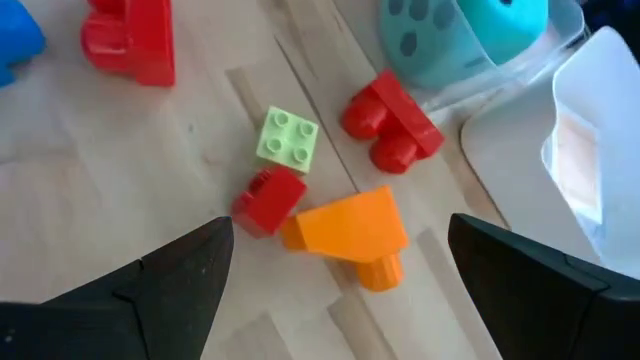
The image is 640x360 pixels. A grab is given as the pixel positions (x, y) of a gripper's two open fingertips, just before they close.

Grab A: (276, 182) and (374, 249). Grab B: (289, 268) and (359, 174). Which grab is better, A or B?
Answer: B

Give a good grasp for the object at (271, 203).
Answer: [[300, 277], [341, 174]]

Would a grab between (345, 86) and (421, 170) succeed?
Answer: Yes

